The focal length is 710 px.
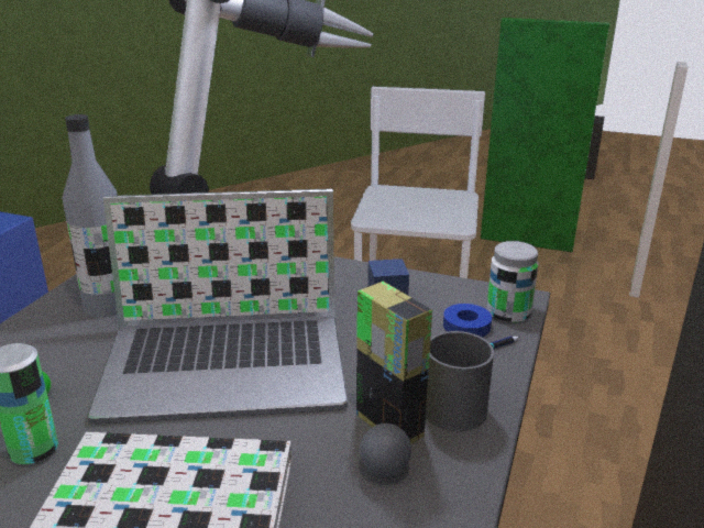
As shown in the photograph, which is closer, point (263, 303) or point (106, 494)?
point (106, 494)

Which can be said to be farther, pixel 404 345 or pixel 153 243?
pixel 153 243

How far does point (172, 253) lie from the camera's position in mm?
1016

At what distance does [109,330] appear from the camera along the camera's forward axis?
105.6cm

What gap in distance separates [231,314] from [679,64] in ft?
7.21

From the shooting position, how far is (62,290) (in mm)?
1163

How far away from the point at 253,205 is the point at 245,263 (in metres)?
0.09

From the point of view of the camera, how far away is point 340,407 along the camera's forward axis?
88.9cm

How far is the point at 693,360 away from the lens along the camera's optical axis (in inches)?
38.69

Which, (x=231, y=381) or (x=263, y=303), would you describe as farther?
(x=263, y=303)

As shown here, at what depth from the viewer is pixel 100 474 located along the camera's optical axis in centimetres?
75.0

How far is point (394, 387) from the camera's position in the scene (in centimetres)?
80.1

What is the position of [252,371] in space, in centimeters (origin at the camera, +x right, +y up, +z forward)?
(-13.2, -14.2, 94.5)

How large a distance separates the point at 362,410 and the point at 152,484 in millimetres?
261

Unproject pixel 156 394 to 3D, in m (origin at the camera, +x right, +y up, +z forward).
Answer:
(-0.247, -0.165, 0.899)

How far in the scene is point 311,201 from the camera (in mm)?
1012

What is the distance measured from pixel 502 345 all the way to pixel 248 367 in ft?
1.18

